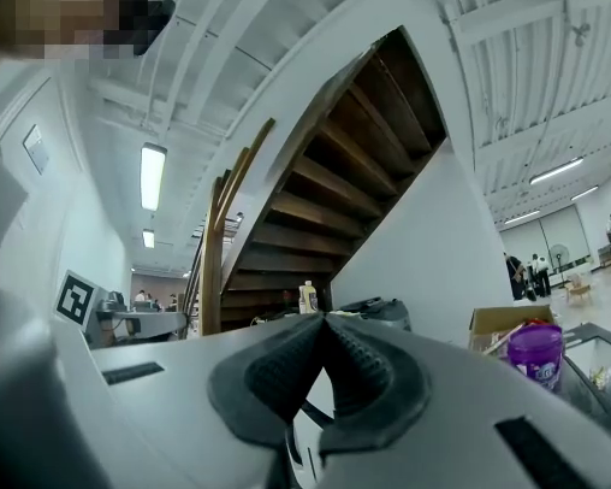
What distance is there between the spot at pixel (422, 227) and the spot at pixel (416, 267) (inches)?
The distance is about 15.6in.
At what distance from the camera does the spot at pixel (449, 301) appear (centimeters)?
The depth is 127.0cm.
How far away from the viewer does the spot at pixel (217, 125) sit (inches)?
The spot at pixel (217, 125) sits about 52.7in away.
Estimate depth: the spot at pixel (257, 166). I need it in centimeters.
Looks like 153.7cm.
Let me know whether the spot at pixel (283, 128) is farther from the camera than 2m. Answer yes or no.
No.
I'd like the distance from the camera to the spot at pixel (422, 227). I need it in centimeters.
Depth: 149.8cm.
